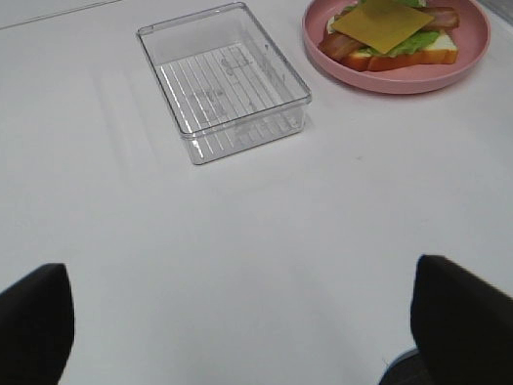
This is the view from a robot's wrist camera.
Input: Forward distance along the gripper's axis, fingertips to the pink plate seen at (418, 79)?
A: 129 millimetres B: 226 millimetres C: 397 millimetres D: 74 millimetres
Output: C
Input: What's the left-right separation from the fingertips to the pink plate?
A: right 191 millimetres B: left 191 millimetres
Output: A
